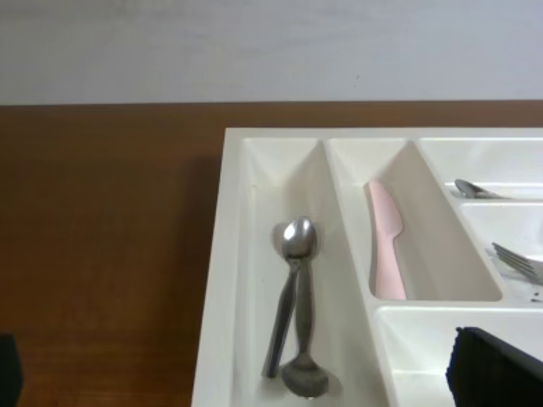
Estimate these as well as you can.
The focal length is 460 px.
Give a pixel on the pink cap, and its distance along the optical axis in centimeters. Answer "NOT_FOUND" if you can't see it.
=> NOT_FOUND
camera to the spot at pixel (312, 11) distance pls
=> Maybe 54.8 cm.
